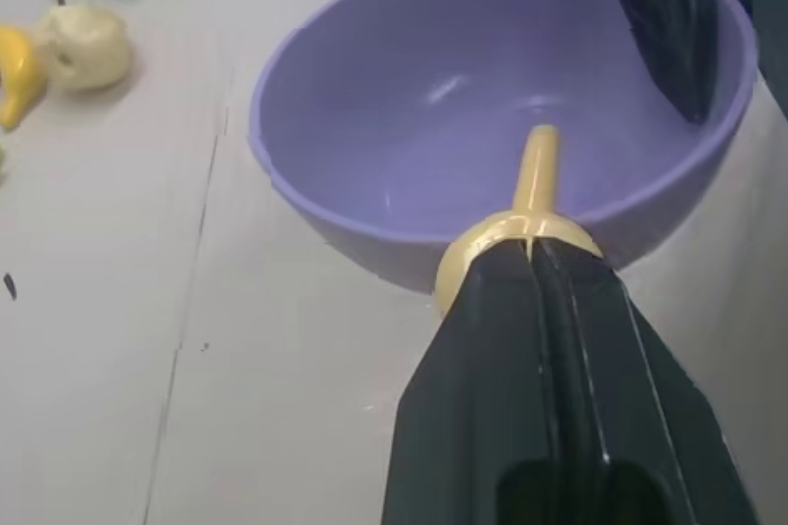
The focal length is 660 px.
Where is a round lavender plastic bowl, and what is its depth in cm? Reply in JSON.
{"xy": [394, 107], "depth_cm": 22.5}
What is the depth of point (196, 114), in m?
0.483
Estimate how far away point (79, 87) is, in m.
0.495
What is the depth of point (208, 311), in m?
0.371
